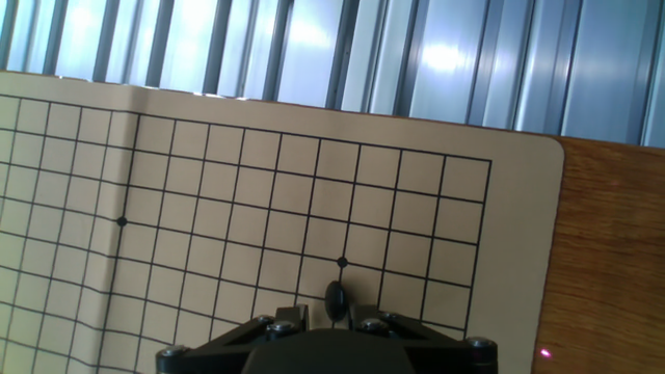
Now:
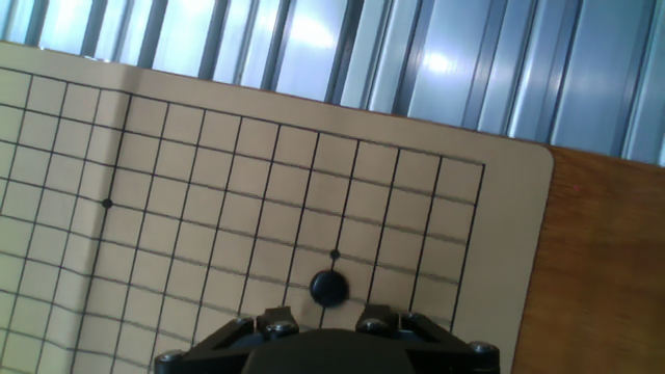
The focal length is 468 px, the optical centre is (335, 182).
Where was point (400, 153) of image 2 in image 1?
[402, 154]
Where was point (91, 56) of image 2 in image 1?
[103, 79]
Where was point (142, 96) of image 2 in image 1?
[150, 115]
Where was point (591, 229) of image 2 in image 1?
[611, 222]
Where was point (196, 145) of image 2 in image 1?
[203, 160]
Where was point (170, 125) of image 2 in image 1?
[178, 141]
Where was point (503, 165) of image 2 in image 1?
[511, 161]
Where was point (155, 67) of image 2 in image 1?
[162, 84]
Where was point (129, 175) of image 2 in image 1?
[141, 192]
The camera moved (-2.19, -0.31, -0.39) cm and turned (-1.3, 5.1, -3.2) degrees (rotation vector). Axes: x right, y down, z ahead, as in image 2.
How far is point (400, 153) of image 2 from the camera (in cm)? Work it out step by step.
In image 1: (402, 154)
Lens distortion: small
With the camera's turn undone = (402, 154) rotated by (1.3, -5.1, 3.2) degrees = (362, 146)
Disparity in x = 362 - 400 = -38 px
Pixels from centre = 362 - 335 = 27 px
Depth = (focal length * move right - pixels from centre * move ahead) / disparity = (468 * (-2.19) - 27 * (-0.39)) / (-38) = (-1024.92 - (-10.53)) / (-38) = -1014.39 / (-38) = 26.7 cm
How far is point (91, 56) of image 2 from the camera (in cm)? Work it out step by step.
In image 1: (103, 79)
Lens distortion: small
With the camera's turn undone = (103, 79) rotated by (1.3, -5.1, 3.2) degrees = (54, 48)
Disparity in x = 54 - 91 = -37 px
Pixels from centre = 54 - 335 = -281 px
Depth = (focal length * move right - pixels from centre * move ahead) / disparity = (468 * (-2.19) - (-281) * (-0.39)) / (-37) = (-1024.92 - 109.59) / (-37) = -1134.51 / (-37) = 30.7 cm
